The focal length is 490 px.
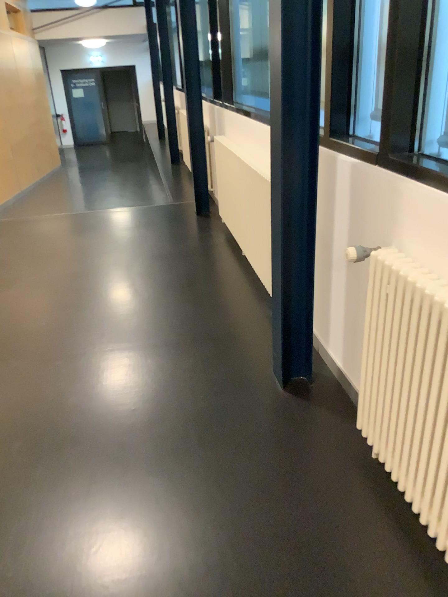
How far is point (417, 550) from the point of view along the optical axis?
1565 millimetres

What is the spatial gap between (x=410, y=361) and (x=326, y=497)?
64 centimetres

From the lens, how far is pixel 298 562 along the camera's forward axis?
5.07ft

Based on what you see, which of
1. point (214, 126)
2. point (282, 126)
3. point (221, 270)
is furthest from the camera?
point (214, 126)

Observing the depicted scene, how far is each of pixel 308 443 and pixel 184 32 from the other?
411 centimetres

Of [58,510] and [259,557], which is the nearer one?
[259,557]

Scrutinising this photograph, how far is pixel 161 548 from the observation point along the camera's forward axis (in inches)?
63.7

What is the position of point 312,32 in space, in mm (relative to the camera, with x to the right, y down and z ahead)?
(330, -954, 1814)

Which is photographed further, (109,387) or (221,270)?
(221,270)

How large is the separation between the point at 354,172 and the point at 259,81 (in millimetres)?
2786

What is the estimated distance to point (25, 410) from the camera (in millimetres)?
2324

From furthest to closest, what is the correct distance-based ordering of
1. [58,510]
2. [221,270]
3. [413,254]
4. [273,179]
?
[221,270], [273,179], [58,510], [413,254]

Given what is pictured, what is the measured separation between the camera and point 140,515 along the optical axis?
175cm

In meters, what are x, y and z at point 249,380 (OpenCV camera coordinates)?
(0.13, 0.44, 2.45)

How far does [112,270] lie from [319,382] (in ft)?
6.89

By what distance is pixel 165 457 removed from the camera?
2008 mm

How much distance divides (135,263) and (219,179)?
1198mm

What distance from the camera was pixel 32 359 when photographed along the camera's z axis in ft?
9.02

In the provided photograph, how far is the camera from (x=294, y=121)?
194 centimetres

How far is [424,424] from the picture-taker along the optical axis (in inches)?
57.3

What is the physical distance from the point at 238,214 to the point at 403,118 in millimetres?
2183

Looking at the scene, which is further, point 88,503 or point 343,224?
point 343,224

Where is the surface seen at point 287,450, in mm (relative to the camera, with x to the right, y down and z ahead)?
(260, 642, 2002)
